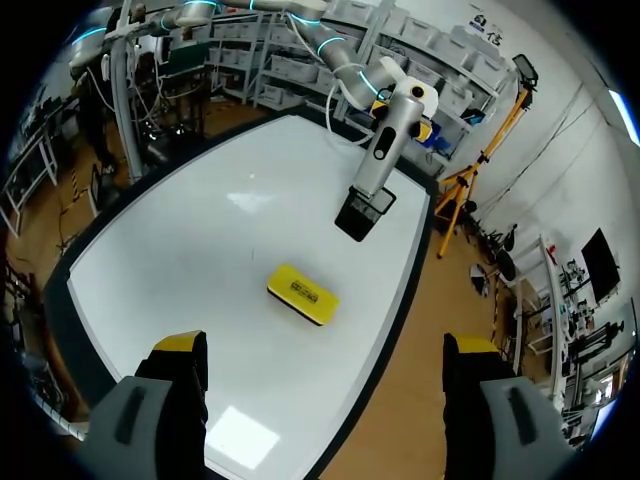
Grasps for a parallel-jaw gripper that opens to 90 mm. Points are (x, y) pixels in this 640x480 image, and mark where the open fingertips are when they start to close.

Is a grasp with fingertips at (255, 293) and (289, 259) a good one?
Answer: No

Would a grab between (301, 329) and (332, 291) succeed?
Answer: Yes

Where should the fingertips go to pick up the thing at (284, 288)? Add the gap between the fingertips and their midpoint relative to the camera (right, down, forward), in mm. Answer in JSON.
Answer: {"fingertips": [[283, 317], [301, 269]], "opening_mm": 89, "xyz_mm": [-51, 76, 328]}

